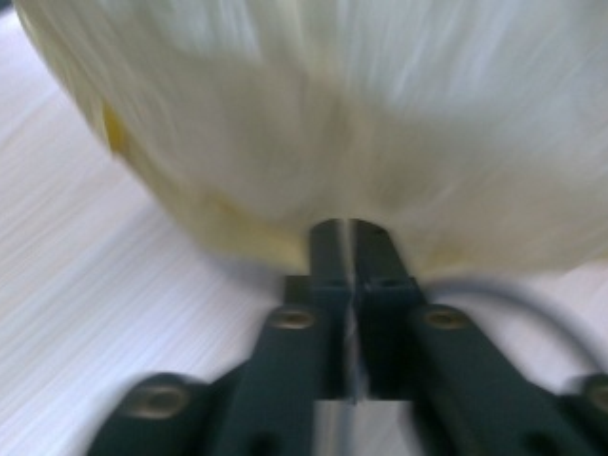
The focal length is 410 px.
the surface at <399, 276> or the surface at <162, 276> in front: surface at <399, 276>
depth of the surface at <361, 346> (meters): 0.082
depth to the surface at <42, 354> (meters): 0.254
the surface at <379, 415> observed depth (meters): 0.266
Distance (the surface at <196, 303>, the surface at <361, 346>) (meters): 0.216
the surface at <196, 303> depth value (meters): 0.279
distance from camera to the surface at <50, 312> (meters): 0.264
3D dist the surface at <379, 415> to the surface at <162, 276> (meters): 0.171
